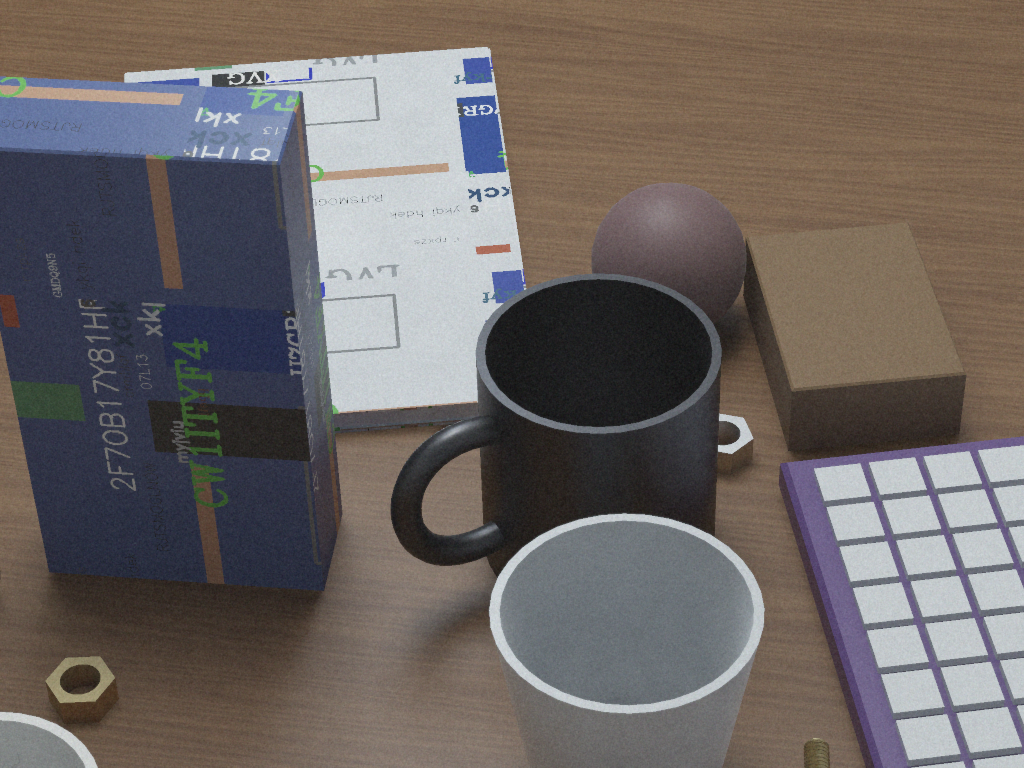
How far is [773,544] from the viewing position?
0.874 m

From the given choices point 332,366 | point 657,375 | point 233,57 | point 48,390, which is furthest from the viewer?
point 233,57

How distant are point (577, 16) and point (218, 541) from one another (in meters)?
0.363

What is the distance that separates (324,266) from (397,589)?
16.5 cm

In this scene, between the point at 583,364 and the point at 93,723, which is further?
the point at 583,364

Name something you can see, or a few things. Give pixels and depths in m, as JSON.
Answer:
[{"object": "box", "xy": [852, 337], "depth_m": 0.908}, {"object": "mug", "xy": [578, 379], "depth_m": 0.879}]

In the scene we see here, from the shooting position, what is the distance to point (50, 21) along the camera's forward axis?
112.6 cm

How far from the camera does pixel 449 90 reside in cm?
106.3

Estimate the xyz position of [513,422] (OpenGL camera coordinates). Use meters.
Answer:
(0.000, -0.012, -0.806)

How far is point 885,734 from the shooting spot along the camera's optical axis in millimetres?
791

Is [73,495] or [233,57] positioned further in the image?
[233,57]

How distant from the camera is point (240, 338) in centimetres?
79.1

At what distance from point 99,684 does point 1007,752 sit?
0.284 m

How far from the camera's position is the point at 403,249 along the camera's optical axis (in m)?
0.984

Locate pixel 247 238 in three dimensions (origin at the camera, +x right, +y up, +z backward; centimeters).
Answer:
(-7.8, 4.3, -76.5)

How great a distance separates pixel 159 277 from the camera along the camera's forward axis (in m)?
0.779

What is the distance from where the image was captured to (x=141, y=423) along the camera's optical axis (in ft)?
2.691

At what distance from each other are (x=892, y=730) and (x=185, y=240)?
261mm
